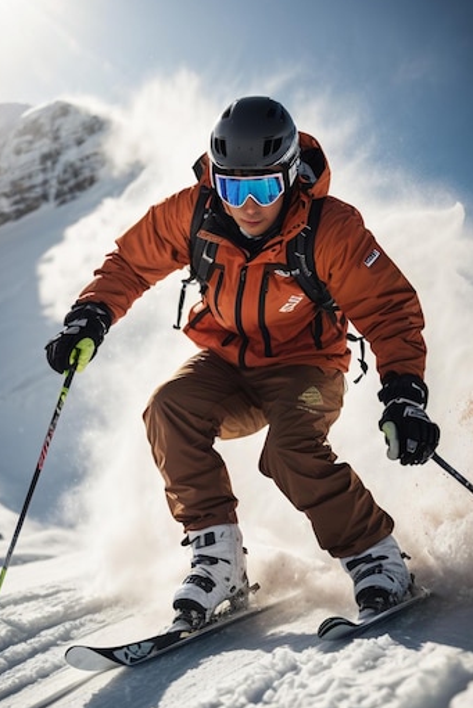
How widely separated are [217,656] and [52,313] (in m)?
40.0

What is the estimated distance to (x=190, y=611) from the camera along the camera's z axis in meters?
2.40

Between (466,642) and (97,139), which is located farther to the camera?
(97,139)

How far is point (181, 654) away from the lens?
7.01 ft

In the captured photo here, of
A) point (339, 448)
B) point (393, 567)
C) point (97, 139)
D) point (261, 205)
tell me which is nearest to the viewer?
point (393, 567)

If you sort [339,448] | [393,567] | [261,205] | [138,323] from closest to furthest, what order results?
[393,567] < [261,205] < [339,448] < [138,323]

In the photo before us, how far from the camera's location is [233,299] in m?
2.91

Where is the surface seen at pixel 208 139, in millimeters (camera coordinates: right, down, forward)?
(-135, -1045, 2873)

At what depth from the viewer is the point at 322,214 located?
2740 mm

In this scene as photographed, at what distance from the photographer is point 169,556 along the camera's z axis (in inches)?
145

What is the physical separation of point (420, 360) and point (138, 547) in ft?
7.51

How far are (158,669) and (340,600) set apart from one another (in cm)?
88

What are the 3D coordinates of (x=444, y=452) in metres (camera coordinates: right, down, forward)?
(1.43, 0.68, 4.01)

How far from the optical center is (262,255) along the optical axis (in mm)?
2744

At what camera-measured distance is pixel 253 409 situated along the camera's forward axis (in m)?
3.06

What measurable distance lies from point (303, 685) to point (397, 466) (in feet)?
9.67

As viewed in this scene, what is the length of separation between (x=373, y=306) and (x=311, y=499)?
2.95 ft

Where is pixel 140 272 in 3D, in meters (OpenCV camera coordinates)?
(-0.54, -0.46, 3.34)

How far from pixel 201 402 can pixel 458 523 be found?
1.28 m

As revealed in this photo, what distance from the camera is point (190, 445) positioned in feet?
8.86

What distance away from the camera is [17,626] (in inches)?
106

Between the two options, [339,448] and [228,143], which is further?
[339,448]

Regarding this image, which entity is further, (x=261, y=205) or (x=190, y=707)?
(x=261, y=205)
